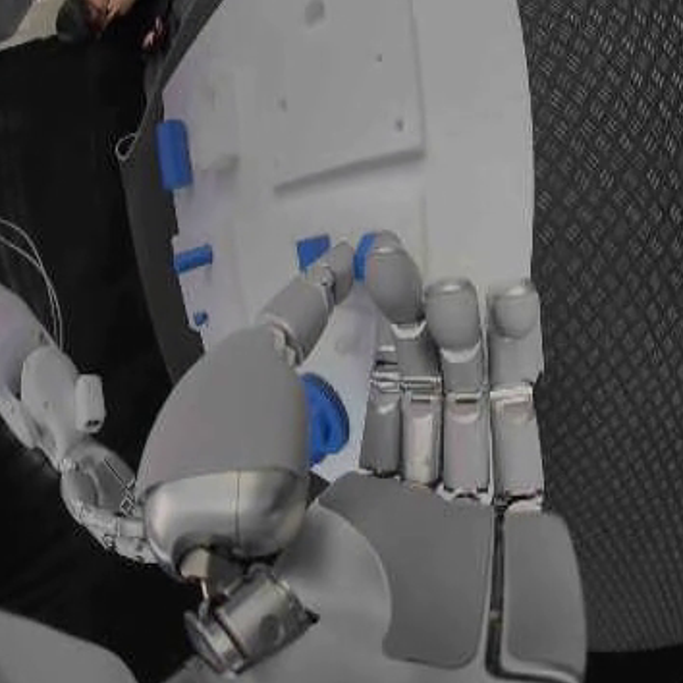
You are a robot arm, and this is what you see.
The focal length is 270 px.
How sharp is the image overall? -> Somewhat soft and blurry
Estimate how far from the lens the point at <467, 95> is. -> 8.7cm.
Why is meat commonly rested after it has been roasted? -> Resting allows the juices to redistribute, so that the meat stays moist when it is carved.
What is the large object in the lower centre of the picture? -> A grey robotic hand
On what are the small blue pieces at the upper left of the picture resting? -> A white surface
